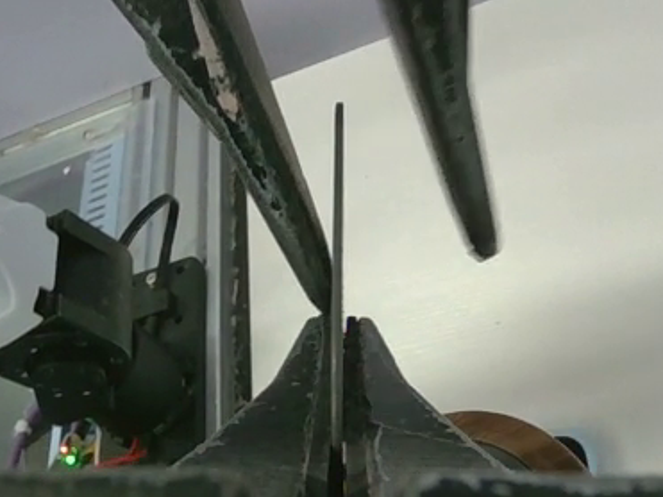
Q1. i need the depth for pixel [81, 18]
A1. 63.2 centimeters

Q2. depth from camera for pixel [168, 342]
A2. 51.1 centimeters

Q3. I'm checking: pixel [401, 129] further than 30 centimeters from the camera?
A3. yep

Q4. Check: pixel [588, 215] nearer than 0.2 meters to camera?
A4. nope

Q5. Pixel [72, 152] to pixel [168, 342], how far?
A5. 25.1 centimeters

